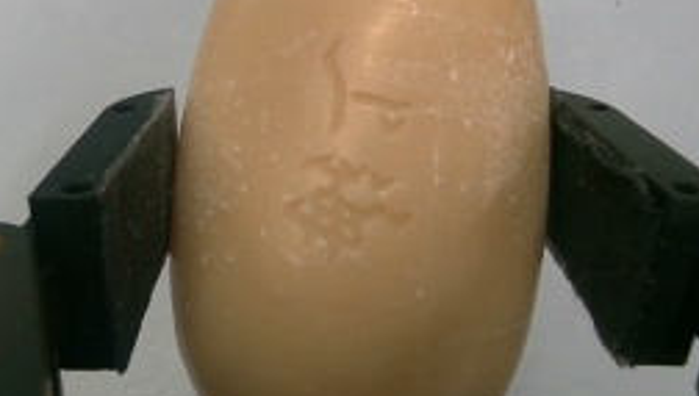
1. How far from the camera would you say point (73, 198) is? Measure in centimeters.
about 6.9 centimeters
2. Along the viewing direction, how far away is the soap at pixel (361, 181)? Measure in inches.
about 3.0 inches
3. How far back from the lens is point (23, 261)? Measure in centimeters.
about 6.8 centimeters
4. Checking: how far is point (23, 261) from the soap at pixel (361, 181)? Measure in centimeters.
about 4.1 centimeters
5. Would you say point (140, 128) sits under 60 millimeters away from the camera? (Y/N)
N
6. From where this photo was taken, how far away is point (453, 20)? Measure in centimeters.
about 8.1 centimeters
